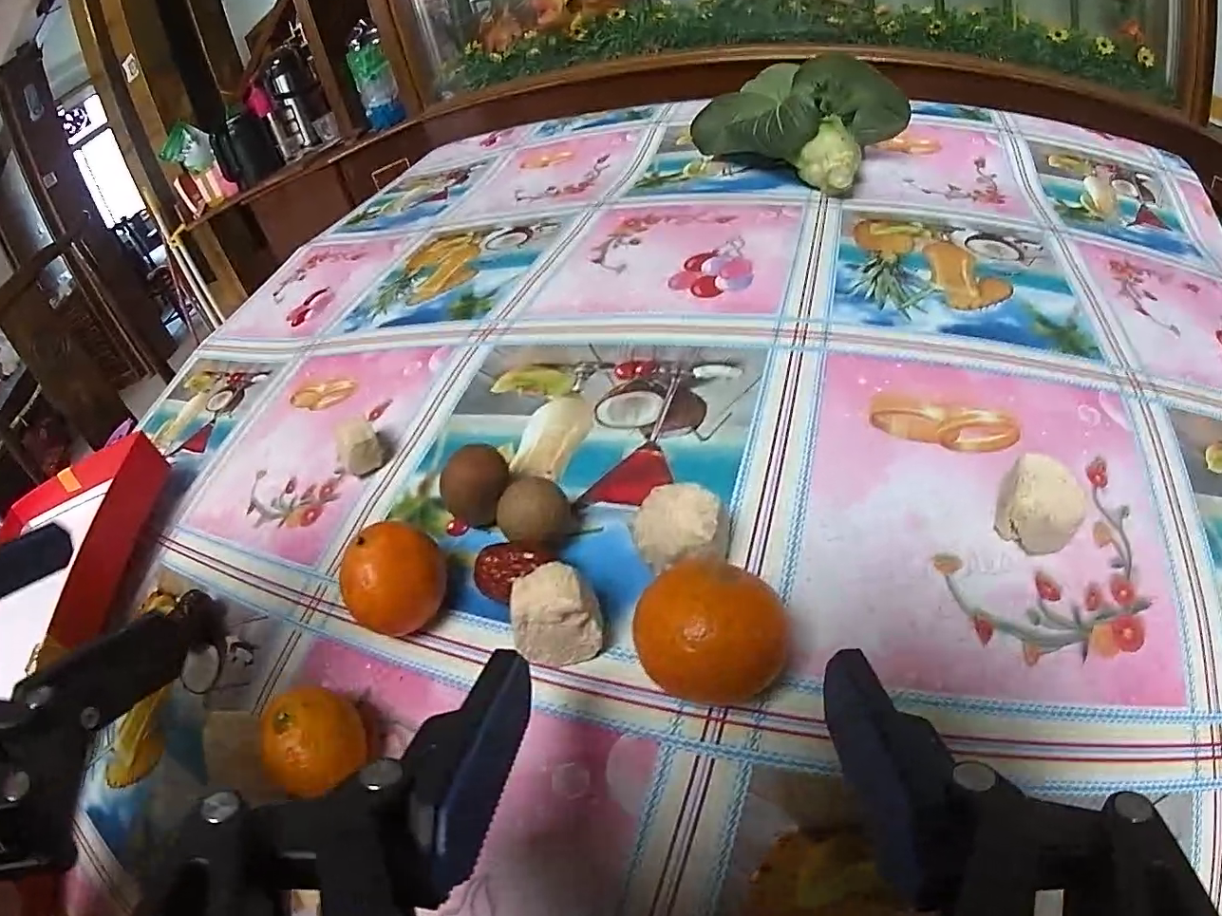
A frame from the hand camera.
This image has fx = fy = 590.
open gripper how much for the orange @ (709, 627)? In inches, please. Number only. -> 1.4
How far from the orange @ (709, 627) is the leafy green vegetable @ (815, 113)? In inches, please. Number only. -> 12.6
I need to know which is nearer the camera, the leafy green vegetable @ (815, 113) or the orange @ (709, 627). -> orange
